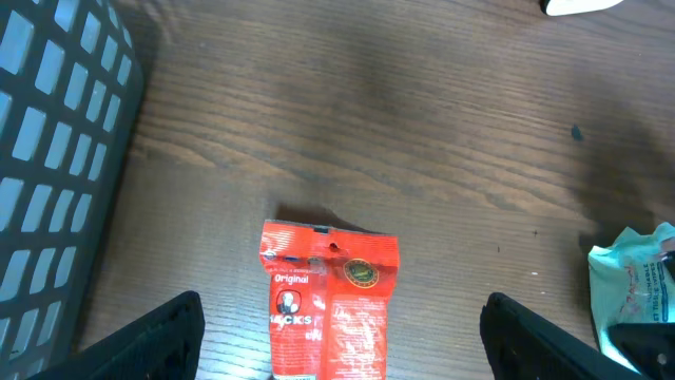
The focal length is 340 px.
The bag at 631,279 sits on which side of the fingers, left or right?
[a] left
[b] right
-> b
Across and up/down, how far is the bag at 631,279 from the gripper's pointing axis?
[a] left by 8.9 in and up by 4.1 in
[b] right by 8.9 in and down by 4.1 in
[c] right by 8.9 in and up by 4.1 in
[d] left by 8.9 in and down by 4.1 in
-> b
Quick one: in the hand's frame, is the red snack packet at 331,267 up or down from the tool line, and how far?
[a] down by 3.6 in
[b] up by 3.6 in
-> a
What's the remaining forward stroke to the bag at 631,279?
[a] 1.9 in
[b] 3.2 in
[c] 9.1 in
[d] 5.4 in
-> d
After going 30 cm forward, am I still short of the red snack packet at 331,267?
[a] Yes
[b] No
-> b
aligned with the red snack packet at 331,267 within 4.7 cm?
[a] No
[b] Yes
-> a
